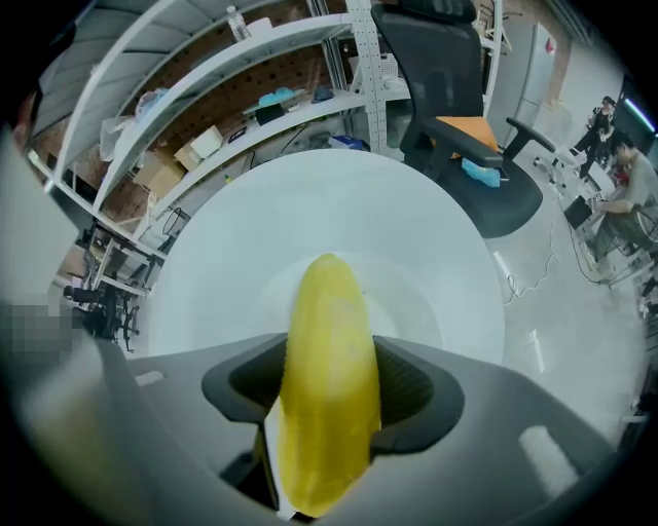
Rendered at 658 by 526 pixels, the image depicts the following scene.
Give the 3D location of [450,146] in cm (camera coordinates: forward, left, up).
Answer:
(23.3, -25.4, 24.3)

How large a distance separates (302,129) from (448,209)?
137.3 centimetres

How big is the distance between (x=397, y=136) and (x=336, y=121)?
54.5 cm

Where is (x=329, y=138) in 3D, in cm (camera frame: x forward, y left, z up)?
(101.3, 1.2, 94.9)

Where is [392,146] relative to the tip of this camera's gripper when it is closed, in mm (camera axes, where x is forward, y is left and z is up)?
(787, -434, 852)

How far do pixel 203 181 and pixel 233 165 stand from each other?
0.36 metres

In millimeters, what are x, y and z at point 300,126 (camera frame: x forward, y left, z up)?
(987, 240, 1061)

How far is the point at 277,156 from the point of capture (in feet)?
3.66

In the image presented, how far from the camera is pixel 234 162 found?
108.1 cm

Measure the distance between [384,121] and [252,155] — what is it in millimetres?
1039

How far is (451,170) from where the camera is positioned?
0.40 m

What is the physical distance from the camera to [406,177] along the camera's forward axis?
157 mm

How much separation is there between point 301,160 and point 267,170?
63mm

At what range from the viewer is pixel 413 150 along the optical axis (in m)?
0.48

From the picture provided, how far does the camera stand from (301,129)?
100.7cm

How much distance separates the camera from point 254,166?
111.1cm

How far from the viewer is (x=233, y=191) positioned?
233mm

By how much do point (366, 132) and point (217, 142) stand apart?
114.8 centimetres

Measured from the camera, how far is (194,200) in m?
1.21
